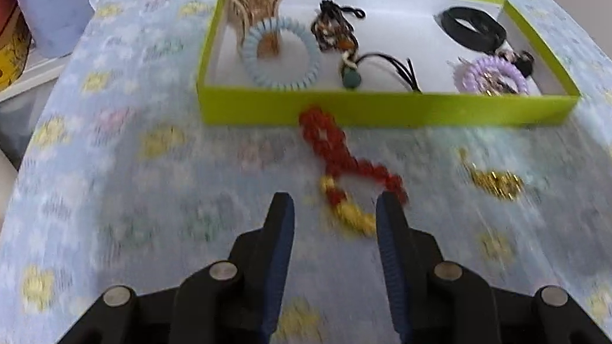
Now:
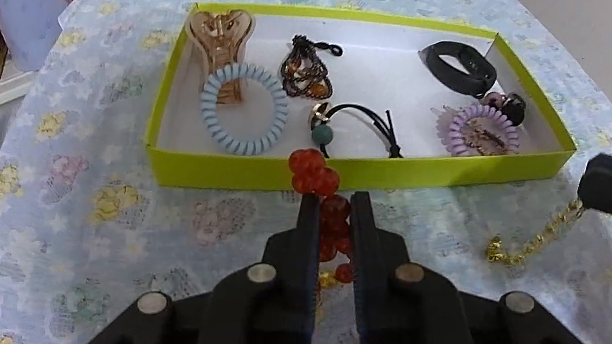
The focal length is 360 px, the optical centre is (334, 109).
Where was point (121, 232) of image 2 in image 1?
[169, 166]
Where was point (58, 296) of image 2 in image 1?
[105, 227]
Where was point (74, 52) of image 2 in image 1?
[113, 22]
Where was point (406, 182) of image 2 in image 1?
[428, 119]
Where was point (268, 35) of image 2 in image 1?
[297, 1]
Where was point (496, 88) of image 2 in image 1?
[506, 46]
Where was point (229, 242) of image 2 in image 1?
[271, 170]
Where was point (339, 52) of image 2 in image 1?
[362, 15]
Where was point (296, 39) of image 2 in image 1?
[323, 3]
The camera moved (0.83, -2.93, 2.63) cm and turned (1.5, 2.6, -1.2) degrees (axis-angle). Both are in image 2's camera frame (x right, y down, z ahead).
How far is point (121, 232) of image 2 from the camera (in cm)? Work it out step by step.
Same point in image 1: (169, 166)
Lens distortion: too large to triangulate
Depth by eye ≈ 15.7 cm
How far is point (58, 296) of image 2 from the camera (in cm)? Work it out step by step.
Same point in image 1: (105, 227)
Lens distortion: too large to triangulate
Depth by eye ≈ 12.1 cm
